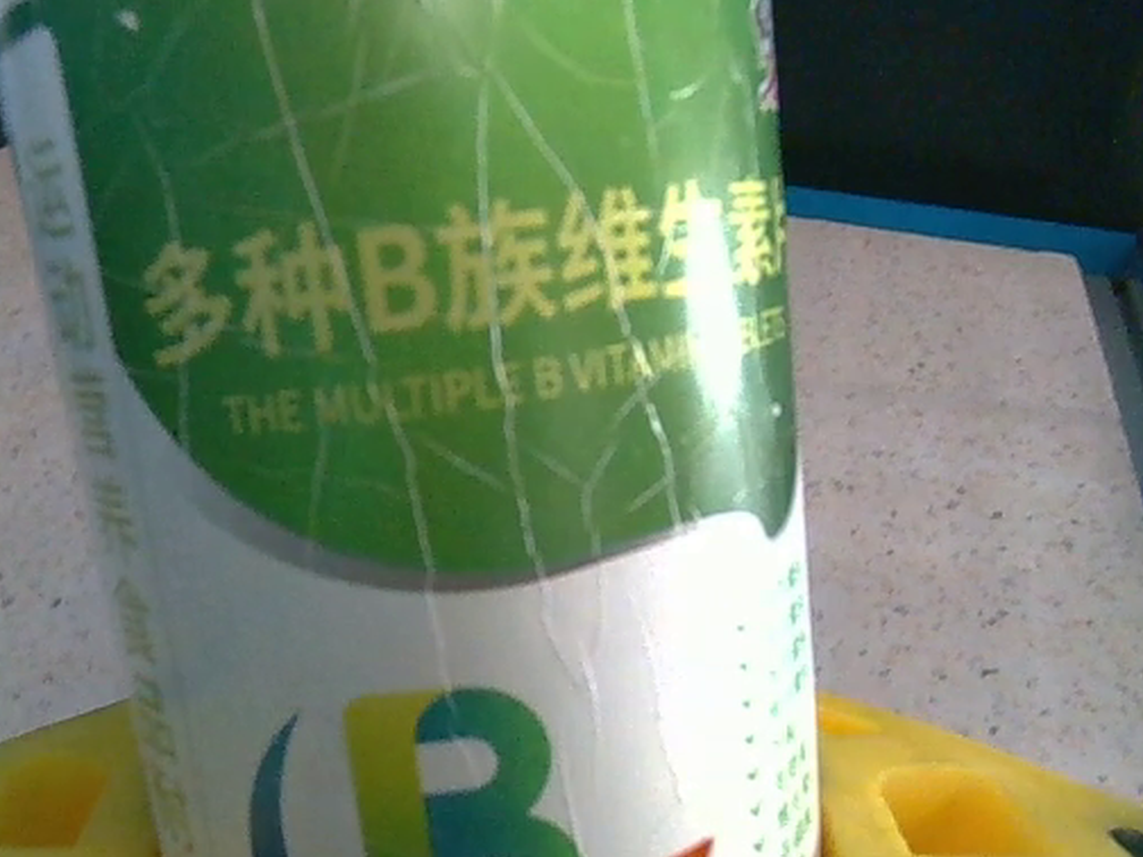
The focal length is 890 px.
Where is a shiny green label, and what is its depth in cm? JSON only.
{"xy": [434, 187], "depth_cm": 4.3}
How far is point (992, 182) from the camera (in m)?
0.53
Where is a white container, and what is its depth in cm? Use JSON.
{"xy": [400, 153], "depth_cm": 4.2}
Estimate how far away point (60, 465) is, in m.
0.36
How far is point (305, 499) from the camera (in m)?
0.04
